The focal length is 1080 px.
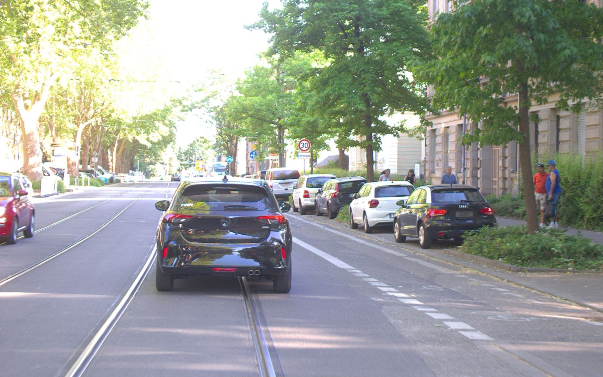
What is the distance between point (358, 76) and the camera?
111ft

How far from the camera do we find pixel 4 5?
44.3 metres

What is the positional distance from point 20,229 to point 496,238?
9625 millimetres

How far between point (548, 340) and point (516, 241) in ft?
31.2

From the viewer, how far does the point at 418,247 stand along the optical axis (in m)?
24.2

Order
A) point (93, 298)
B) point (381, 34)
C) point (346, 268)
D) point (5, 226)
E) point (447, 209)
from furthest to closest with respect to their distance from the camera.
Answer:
point (381, 34)
point (447, 209)
point (5, 226)
point (346, 268)
point (93, 298)

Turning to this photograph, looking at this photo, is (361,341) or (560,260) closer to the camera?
(361,341)

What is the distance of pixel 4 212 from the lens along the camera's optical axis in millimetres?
21989

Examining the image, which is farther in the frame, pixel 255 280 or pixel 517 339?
pixel 255 280

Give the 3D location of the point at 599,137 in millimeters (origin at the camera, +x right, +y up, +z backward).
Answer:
(8804, 1385, -31587)

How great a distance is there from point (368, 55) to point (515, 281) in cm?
1800

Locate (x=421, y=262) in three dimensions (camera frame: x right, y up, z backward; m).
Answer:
(2.28, -1.44, -20.09)

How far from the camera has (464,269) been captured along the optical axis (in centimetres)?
1886

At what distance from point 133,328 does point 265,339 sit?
1389 mm

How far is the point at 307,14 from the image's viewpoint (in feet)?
117

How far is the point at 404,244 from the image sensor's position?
25.5 metres

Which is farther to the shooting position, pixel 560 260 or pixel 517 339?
pixel 560 260

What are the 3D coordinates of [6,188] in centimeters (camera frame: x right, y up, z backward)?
(-634, -9, -2329)

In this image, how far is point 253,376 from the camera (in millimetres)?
8070

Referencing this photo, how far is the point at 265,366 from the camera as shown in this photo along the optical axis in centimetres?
851

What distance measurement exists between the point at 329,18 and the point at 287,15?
188cm

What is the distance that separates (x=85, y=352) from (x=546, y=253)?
37.2 ft

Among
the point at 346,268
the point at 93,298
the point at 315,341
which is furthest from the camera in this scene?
the point at 346,268
